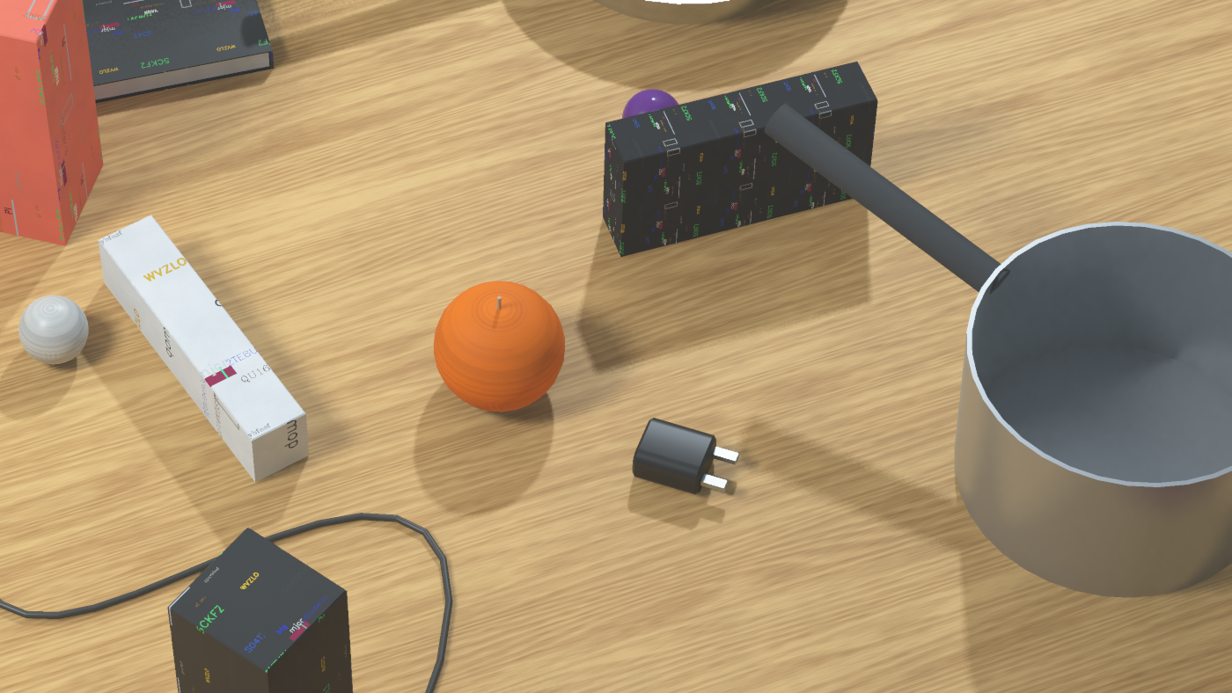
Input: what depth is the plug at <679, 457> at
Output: 2.30 m.
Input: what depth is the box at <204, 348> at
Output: 2.32 m.
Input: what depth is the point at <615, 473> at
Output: 2.33 m.
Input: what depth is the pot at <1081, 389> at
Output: 2.37 m.
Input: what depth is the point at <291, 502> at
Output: 2.31 m.
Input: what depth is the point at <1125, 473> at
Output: 2.33 m.
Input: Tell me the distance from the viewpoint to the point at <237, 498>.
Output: 2.31 m.
